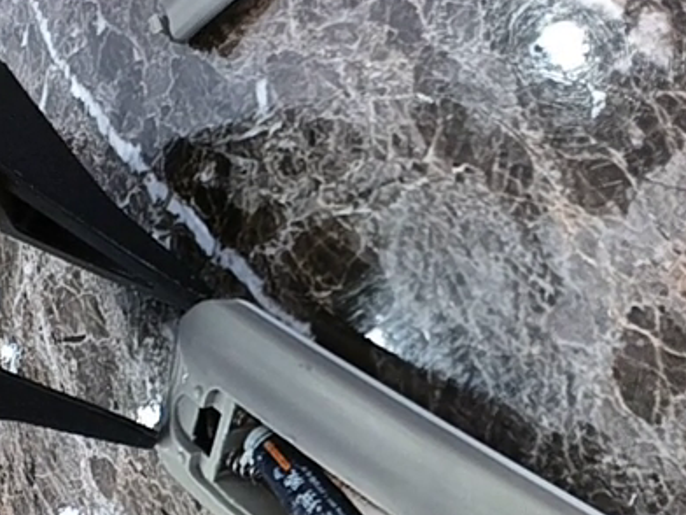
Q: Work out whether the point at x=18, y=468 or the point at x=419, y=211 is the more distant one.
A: the point at x=18, y=468
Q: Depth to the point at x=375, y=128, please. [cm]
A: 12.7 cm
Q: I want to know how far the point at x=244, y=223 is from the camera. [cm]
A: 14.8 cm
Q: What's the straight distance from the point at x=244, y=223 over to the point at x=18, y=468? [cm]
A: 17.8 cm
